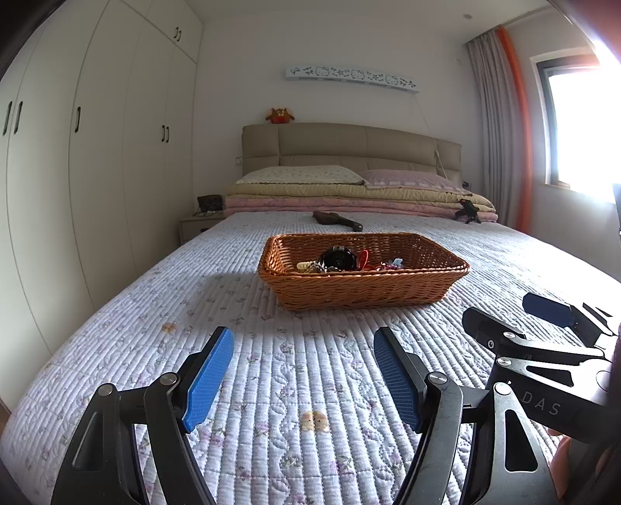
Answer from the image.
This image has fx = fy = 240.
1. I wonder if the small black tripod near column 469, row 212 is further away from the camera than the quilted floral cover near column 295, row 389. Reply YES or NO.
YES
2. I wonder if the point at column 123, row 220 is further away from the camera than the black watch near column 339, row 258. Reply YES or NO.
YES
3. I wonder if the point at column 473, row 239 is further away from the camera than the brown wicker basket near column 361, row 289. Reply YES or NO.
YES
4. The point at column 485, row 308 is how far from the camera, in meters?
Estimated at 0.289m.
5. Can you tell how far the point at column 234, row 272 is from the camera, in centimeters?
Maybe 42.2cm.
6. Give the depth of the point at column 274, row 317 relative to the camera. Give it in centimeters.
29.0cm, roughly.
